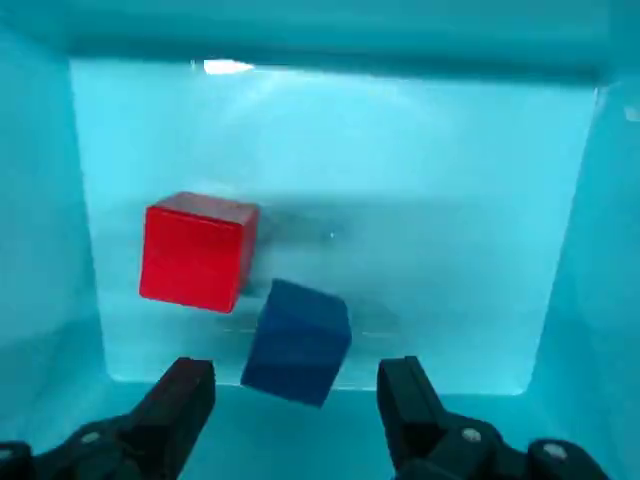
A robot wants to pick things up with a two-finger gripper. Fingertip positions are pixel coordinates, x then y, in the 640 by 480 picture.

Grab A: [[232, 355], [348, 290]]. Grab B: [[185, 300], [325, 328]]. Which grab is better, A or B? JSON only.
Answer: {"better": "A", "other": "finger_hits_object"}

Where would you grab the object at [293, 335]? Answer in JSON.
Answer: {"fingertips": [[239, 318], [352, 350]]}

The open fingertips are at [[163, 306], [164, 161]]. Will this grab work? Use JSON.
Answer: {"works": true}

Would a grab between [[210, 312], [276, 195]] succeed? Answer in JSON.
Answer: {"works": true}

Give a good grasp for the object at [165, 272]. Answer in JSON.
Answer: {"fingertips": [[140, 227], [272, 251]]}

